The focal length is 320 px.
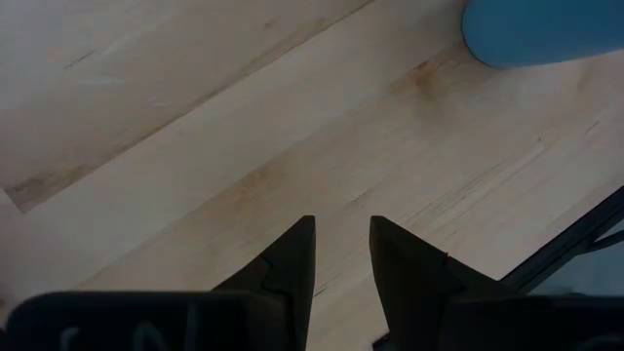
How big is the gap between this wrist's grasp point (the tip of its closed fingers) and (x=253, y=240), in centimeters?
8.8

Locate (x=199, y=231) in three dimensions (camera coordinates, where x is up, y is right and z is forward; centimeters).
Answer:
(-3.0, -6.5, 17.8)

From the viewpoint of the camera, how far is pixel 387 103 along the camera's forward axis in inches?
7.47

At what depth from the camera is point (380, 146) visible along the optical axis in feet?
0.627

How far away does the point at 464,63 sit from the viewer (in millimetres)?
196

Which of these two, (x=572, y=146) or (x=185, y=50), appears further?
(x=572, y=146)

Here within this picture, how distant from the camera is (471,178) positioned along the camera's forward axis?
0.662ft

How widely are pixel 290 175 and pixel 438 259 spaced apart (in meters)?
0.121

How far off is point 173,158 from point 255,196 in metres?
0.050

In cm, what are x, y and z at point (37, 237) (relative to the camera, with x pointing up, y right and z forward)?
(-3.1, -14.6, 16.5)

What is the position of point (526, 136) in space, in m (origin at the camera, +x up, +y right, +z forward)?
(0.028, 0.139, 0.206)

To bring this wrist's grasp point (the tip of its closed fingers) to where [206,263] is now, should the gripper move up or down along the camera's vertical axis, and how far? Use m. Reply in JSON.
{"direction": "down", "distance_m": 0.029}

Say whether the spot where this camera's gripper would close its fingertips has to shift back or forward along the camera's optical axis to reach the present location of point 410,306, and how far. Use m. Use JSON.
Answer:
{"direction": "back", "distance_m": 0.038}

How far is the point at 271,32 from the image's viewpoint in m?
0.176

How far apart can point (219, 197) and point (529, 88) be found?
0.208 m

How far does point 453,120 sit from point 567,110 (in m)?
0.084

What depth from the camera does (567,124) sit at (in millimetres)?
211

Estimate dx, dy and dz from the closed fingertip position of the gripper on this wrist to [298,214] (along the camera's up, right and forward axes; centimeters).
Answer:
(-0.2, -1.9, 7.6)

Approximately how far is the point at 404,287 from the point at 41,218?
0.617ft

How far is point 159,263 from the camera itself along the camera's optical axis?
17.6cm

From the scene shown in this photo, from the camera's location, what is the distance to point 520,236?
21.0 centimetres

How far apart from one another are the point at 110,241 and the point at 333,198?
0.126 m

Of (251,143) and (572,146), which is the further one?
(572,146)

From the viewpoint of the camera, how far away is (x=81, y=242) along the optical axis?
168 mm
